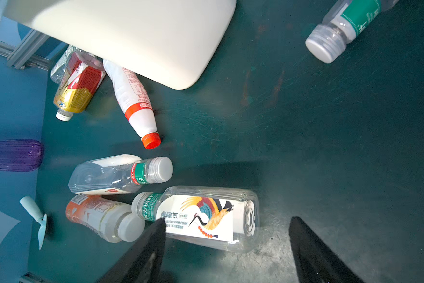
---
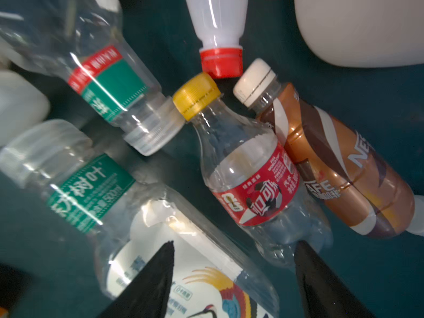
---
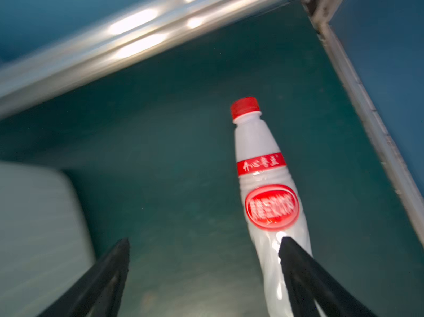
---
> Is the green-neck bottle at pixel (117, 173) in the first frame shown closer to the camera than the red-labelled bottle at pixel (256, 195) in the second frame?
No
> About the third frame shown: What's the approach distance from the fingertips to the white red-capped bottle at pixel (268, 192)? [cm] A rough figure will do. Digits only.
7
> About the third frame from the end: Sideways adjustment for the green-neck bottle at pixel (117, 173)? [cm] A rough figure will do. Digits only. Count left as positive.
18
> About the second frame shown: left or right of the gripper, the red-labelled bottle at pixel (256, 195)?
right
